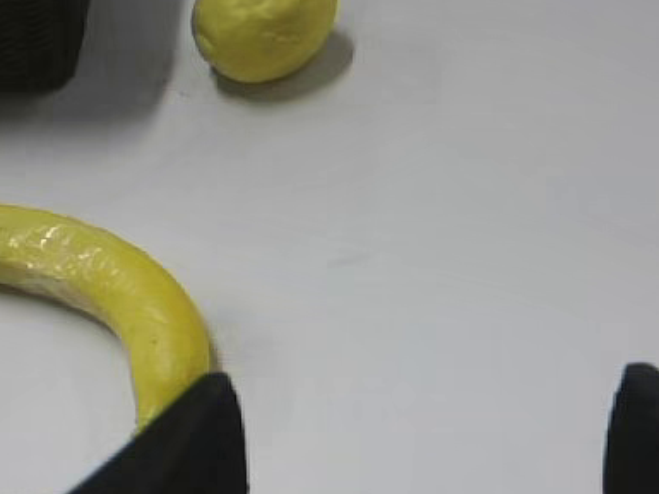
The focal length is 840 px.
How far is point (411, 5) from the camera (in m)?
0.513
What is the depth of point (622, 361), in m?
0.365
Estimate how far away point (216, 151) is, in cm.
43.1
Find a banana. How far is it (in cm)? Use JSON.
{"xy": [69, 281], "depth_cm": 34.1}
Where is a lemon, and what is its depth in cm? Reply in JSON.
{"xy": [264, 16], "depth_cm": 42.3}
